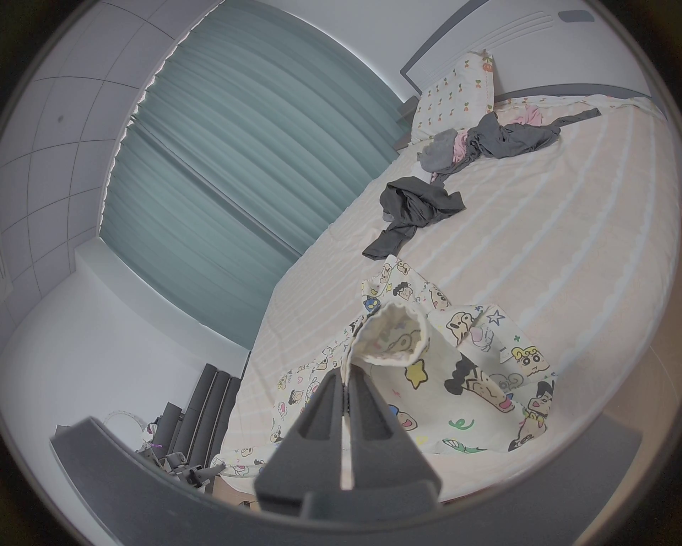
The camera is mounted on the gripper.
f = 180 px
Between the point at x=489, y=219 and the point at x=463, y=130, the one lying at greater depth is the point at x=463, y=130.
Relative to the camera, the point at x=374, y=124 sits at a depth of 51.2 inches.
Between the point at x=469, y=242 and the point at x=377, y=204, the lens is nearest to the point at x=469, y=242.
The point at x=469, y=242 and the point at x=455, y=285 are 4.0 inches apart.
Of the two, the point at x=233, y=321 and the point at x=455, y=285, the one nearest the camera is the point at x=455, y=285.
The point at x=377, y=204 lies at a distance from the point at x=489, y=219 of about 24.0 inches.
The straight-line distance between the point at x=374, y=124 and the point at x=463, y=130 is 45.8 inches.
